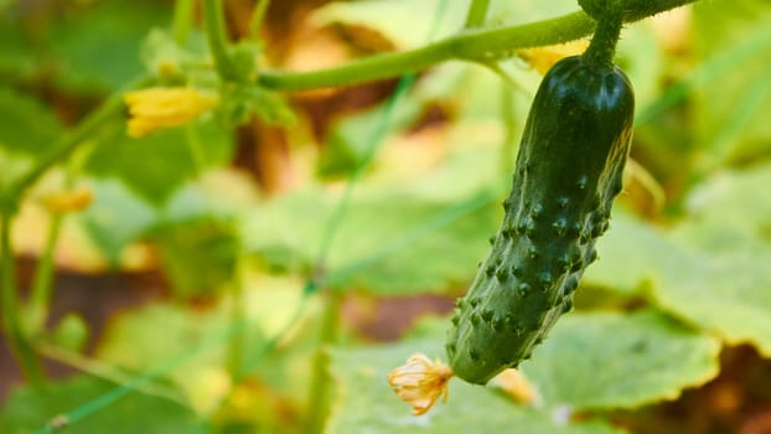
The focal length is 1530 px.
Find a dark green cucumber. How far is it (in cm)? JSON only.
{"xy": [548, 217], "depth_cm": 44.2}
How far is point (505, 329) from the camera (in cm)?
44.8
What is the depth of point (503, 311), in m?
0.448
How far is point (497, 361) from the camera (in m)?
0.453
